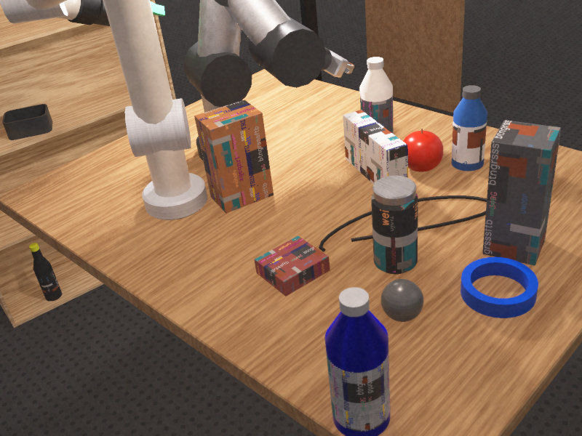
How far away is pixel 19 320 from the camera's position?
2.304m

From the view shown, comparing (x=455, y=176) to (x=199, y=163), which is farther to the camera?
(x=199, y=163)

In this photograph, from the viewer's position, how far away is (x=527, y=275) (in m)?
0.898

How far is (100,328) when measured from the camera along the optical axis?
2241 millimetres

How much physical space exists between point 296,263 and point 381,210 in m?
0.153

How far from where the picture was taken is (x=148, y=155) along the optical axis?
110.4 cm

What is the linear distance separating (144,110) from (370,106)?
424 mm

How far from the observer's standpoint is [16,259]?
2.389 meters

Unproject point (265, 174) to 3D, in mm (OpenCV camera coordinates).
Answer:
(-44, -76, 1148)

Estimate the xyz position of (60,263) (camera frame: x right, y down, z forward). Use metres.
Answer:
(-0.878, 0.173, 2.506)

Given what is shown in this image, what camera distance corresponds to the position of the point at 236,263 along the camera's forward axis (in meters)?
1.025

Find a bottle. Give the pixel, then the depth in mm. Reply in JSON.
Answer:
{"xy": [358, 367], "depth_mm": 670}

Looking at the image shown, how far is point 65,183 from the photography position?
1.293 meters

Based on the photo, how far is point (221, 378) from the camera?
1.999m

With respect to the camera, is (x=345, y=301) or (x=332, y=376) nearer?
(x=345, y=301)

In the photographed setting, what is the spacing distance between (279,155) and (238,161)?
0.673ft

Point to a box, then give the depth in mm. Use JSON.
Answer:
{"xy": [373, 147], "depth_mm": 1126}

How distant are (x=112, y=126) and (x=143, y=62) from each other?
1.477m

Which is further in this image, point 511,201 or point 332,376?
point 511,201
